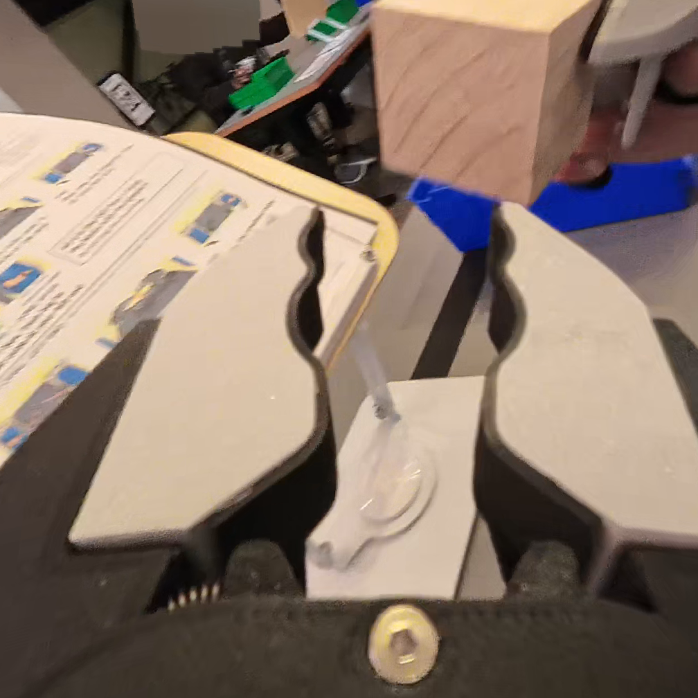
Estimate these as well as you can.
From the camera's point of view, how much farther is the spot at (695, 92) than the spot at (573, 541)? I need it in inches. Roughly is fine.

4 inches.

